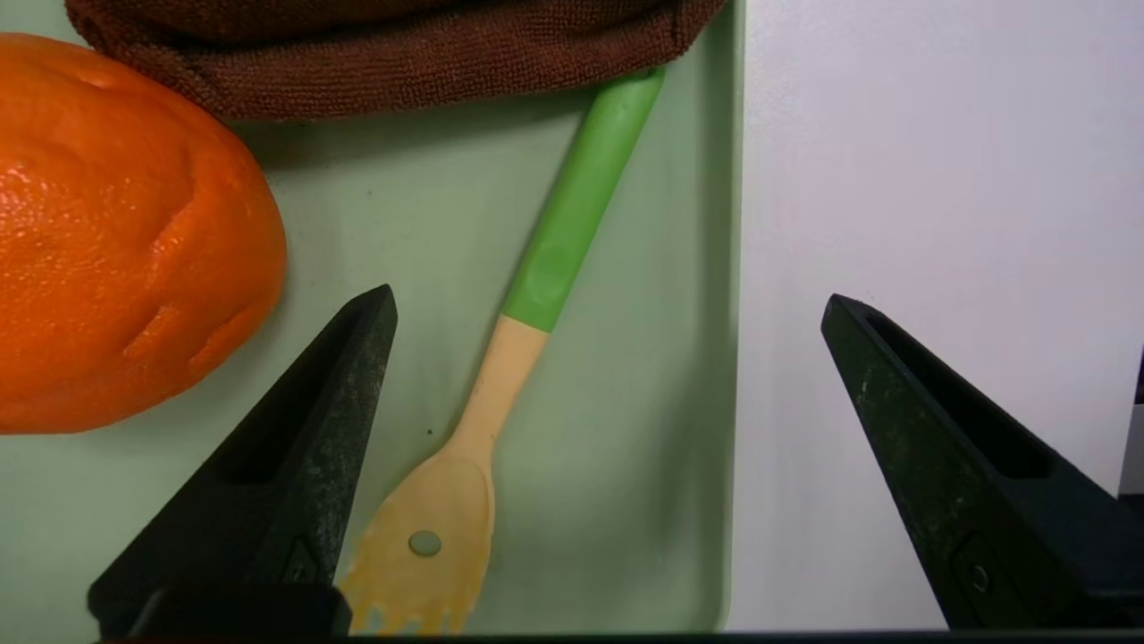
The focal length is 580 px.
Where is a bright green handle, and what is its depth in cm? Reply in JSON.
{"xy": [593, 164], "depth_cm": 14.4}
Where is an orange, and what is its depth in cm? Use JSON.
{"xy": [145, 240], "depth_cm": 9.6}
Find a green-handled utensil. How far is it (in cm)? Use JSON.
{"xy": [415, 578], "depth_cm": 16.8}
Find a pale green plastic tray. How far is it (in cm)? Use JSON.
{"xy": [411, 190], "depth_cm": 15.5}
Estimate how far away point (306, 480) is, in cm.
7.8
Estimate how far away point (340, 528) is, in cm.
9.1
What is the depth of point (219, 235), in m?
0.107
